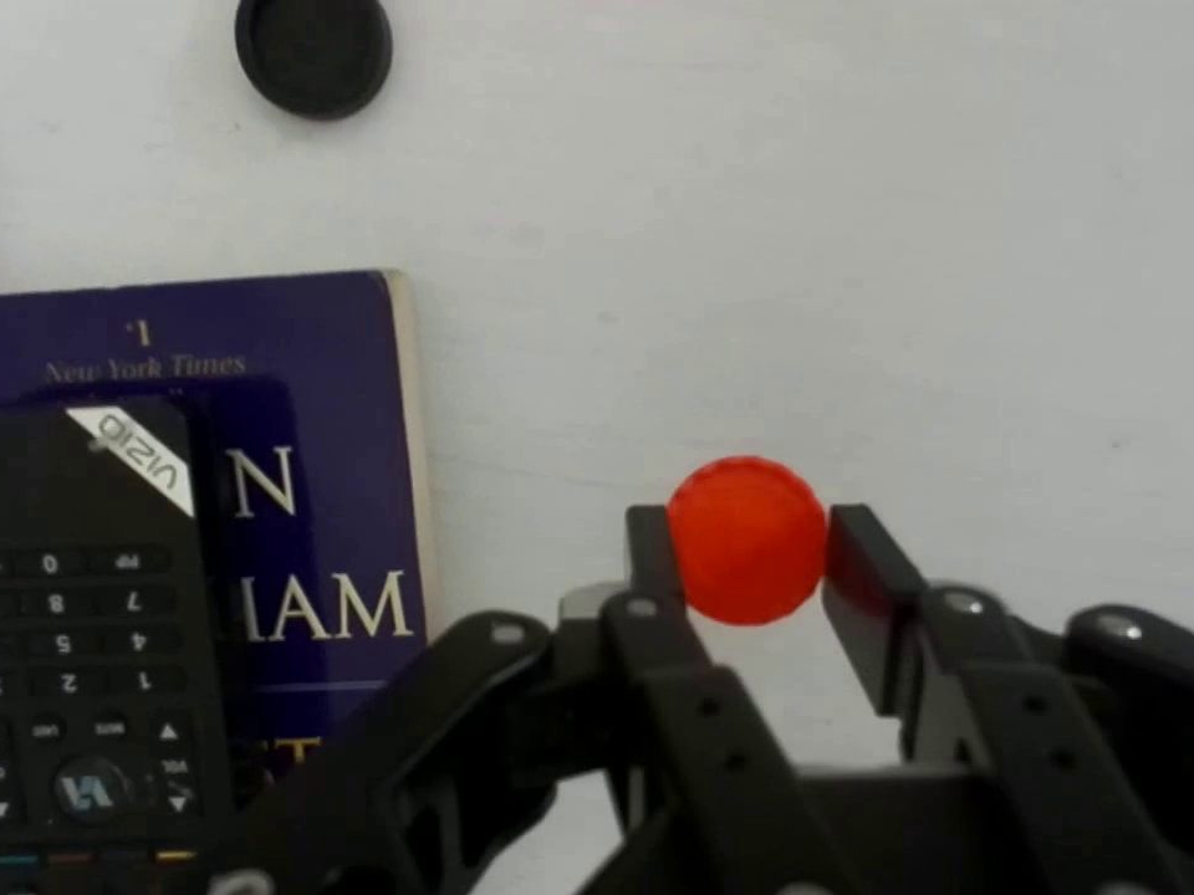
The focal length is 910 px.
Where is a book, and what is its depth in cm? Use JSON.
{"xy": [335, 536], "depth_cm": 18.3}
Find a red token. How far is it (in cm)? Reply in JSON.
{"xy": [743, 527], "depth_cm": 15.7}
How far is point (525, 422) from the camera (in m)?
0.208
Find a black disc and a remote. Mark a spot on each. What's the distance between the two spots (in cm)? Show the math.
Black disc: pixel (314, 56), depth ≈ 19.3 cm
Remote: pixel (57, 634), depth ≈ 16.2 cm
Difference in the image plane ≈ 12.2 cm
Depth difference = 19.3 - 16.2 = 3.1 cm
Straight-line distance = √(difference in the image plane² + depth difference²) = √(12.2² + 3.1²) = 12.6 cm
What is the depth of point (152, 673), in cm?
16.3
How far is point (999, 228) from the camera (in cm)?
19.5
